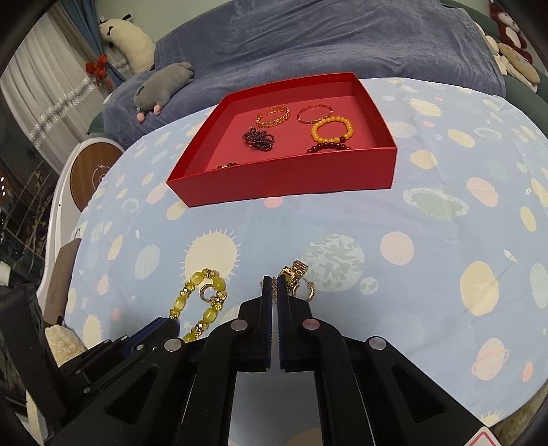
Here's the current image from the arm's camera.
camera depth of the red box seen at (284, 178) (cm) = 19.5
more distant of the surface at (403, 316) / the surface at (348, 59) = surface at (348, 59)
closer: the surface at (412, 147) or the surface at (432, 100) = surface at (412, 147)
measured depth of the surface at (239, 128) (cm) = 33.3
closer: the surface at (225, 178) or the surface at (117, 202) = surface at (225, 178)
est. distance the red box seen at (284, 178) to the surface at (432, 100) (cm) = 34.5
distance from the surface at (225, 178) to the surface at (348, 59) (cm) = 82.5
